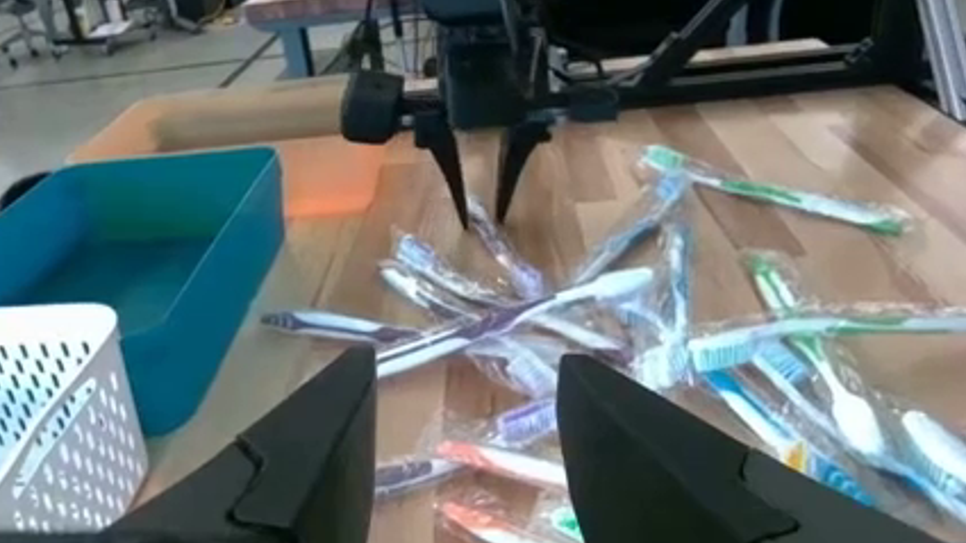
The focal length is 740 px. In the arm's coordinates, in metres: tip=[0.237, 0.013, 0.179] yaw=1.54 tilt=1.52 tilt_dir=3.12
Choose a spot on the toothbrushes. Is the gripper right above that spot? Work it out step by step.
Toothbrushes: pixel (739, 355)
Spot straight below the gripper: below the image
Gap right in the image ≈ 0.134 m
Gap up in the image ≈ 0.209 m
Image right, in the arm's axes = (cos(yaw), sin(yaw)) = (cos(1.54), sin(1.54)) = (0.031, 1.000)
Image up, in the arm's axes = (-sin(yaw), cos(yaw)) = (-1.000, 0.031)
Move = gap right * image right + gap up * image up = 0.134 * (0.031, 1.000) + 0.209 * (-1.000, 0.031) = (-0.205, 0.140) m
Target = tip + move = (0.237, 0.013) + (-0.205, 0.140) = (0.032, 0.153) m
Distance to move = sqrt((-0.205)^2 + 0.140^2) = 0.248 m
Lined up (within 0.02 m)? 0.248 >= 0.02, so no
